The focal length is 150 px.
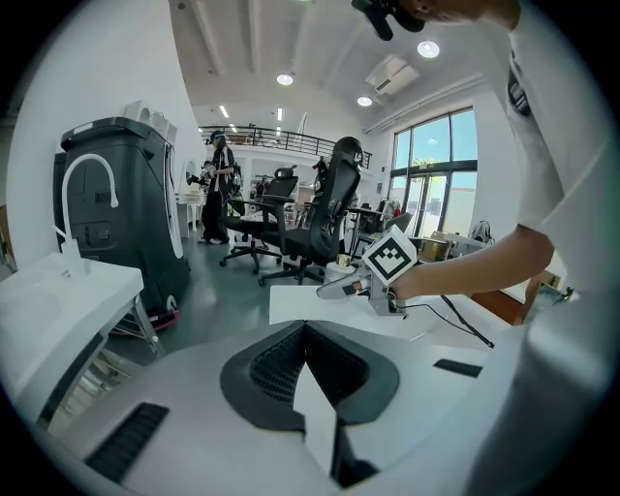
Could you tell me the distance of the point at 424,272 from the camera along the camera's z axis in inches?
9.25

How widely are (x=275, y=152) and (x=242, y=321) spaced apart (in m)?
5.39

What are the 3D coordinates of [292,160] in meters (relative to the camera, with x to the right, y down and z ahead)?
(-0.504, -3.163, 4.753)

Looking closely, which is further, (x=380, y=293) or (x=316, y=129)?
(x=316, y=129)

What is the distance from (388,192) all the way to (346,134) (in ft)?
9.05

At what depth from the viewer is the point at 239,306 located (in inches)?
36.46

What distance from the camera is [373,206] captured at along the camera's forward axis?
5.12m

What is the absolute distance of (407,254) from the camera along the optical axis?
20.5 centimetres

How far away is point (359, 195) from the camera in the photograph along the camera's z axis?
5530 mm

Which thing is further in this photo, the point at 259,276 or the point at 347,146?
the point at 259,276

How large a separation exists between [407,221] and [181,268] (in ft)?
6.77

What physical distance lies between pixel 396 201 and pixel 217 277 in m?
5.05

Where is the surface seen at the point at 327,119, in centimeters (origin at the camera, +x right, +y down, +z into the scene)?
(79.8, -475.2, 431.9)

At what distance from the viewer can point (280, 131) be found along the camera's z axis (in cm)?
437.7

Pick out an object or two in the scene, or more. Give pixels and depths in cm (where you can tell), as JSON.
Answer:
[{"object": "person", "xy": [218, 185], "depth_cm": 167.3}, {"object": "big dark grey bin", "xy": [127, 195]}]

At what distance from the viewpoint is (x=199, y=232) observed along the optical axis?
2404 mm

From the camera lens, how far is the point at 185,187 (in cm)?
232.2

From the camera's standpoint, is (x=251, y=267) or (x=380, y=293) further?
(x=251, y=267)
